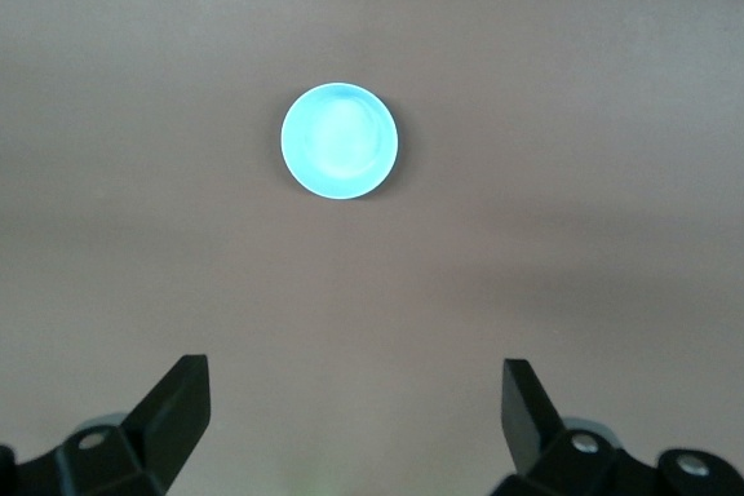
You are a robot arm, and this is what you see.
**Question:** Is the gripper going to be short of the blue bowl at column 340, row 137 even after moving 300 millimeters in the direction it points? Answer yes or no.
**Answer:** yes

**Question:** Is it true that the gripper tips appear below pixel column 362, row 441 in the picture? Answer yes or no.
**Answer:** No.

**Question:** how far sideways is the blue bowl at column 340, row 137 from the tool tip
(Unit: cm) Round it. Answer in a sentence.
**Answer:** The left/right gap between the gripper fingers and the blue bowl at column 340, row 137 measures 4 centimeters left.

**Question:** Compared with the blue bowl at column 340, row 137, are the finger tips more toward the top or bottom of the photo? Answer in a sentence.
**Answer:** The finger tips are closer to the bottom edge than the blue bowl at column 340, row 137.

